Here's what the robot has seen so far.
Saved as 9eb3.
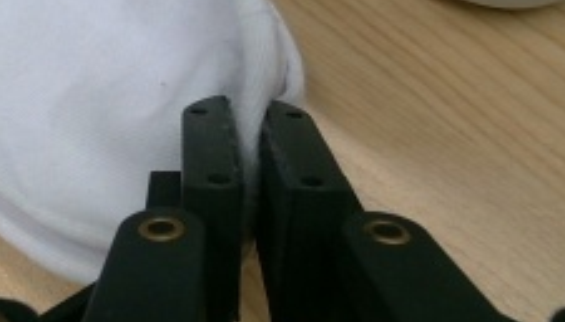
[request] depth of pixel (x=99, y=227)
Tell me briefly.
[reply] Pixel (x=99, y=227) is at a depth of 3.9 inches.
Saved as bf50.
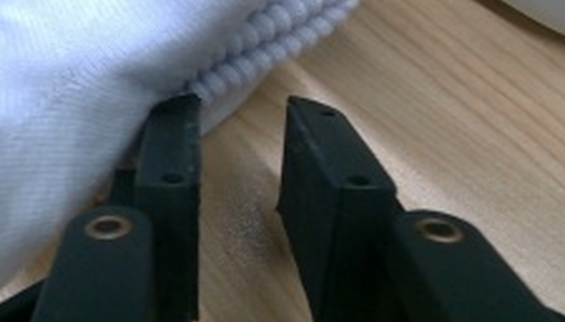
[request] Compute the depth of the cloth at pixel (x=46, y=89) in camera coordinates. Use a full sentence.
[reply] Seen from the camera, the cloth at pixel (x=46, y=89) lies at a depth of 2.9 inches.
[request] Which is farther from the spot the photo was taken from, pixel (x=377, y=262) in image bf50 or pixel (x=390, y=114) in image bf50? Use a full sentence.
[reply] As for pixel (x=377, y=262) in image bf50 and pixel (x=390, y=114) in image bf50, the farther away is pixel (x=390, y=114) in image bf50.
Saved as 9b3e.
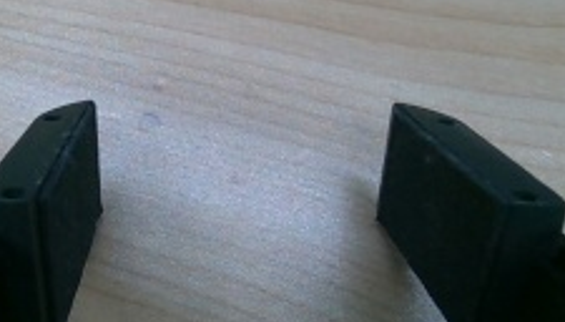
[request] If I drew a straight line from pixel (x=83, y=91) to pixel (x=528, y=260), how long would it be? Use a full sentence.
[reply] The direct distance between pixel (x=83, y=91) and pixel (x=528, y=260) works out to 3.7 inches.
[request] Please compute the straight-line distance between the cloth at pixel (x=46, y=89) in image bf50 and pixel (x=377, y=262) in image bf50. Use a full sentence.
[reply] In the real scene, the cloth at pixel (x=46, y=89) in image bf50 and pixel (x=377, y=262) in image bf50 are separated by 2.1 inches, point to point.
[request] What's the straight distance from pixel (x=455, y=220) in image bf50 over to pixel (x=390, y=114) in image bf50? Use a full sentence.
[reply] As the crow flies, pixel (x=455, y=220) in image bf50 to pixel (x=390, y=114) in image bf50 is 2.2 inches.
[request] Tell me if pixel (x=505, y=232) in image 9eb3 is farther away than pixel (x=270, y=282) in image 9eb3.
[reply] yep
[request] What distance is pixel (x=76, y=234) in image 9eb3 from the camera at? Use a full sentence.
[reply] The picture puts pixel (x=76, y=234) in image 9eb3 at a depth of 3.8 inches.
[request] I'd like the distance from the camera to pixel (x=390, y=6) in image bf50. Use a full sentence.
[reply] Pixel (x=390, y=6) in image bf50 has a depth from the camera of 5.5 inches.
